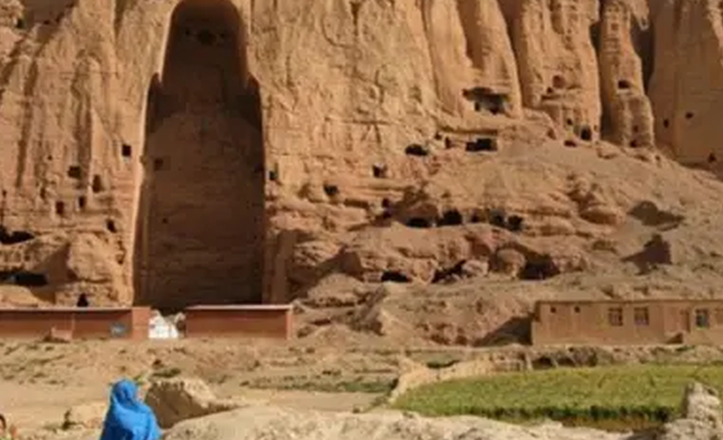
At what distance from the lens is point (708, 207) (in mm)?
53415

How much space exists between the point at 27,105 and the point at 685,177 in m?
33.9

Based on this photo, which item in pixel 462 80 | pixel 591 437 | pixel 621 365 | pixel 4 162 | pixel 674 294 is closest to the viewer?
pixel 591 437

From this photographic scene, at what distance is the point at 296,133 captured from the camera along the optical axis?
174ft

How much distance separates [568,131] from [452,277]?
17998 mm

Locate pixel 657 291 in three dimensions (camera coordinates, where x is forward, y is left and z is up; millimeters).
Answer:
(42094, -11352, -2725)

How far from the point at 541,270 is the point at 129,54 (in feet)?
73.8

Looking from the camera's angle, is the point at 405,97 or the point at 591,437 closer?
the point at 591,437

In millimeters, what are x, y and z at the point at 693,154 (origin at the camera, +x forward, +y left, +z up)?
(63175, -19143, 3785)

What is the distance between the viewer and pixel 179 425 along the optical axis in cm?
1443

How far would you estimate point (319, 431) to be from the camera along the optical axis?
13748 mm

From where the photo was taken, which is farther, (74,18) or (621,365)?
(74,18)

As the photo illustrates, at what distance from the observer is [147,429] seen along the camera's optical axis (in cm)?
1027

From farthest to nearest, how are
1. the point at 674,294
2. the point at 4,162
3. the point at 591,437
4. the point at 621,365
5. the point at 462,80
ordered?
the point at 462,80 > the point at 4,162 > the point at 674,294 > the point at 621,365 > the point at 591,437

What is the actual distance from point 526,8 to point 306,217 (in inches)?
869

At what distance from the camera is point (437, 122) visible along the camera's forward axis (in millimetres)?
56894

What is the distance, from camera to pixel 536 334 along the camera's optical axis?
37993mm

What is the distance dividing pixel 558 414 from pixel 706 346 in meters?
18.2

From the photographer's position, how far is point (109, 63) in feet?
172

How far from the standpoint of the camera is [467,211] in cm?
5051

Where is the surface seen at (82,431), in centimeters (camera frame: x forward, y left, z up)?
(1706, 439, -333)

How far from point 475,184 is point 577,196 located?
492cm

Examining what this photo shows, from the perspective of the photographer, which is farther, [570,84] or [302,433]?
[570,84]
